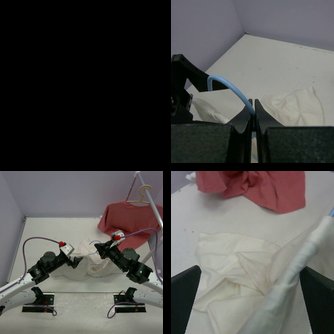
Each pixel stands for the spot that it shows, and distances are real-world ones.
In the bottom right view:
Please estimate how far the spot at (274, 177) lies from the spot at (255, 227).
9 in
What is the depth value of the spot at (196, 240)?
19 in
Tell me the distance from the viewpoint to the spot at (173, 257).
18 in
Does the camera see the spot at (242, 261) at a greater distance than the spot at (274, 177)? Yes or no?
No
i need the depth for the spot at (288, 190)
22 in
